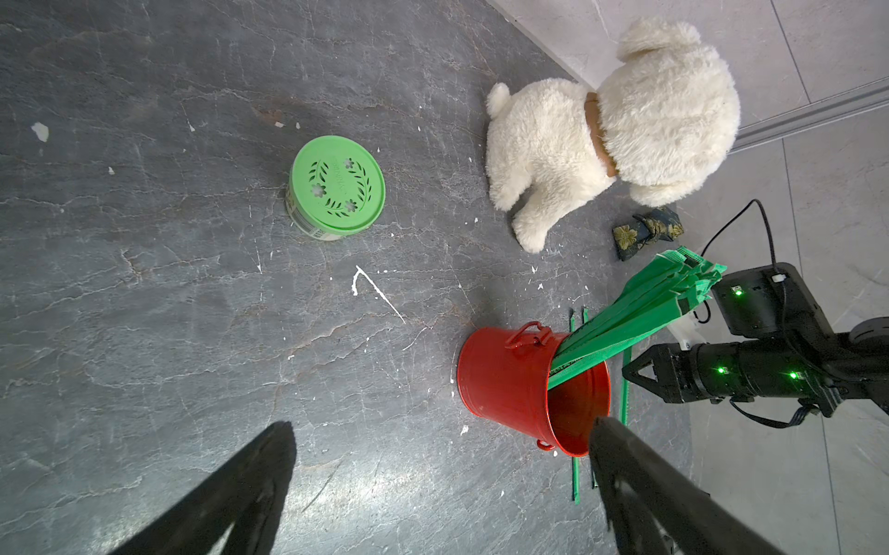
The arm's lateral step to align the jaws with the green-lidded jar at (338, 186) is 0.08 m left.
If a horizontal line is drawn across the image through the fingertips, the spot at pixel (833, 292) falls above it.
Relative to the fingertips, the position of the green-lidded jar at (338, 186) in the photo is higher.
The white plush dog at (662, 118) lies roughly 0.30 m from the fingertips.
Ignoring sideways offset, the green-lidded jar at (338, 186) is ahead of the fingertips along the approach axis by 0.16 m.
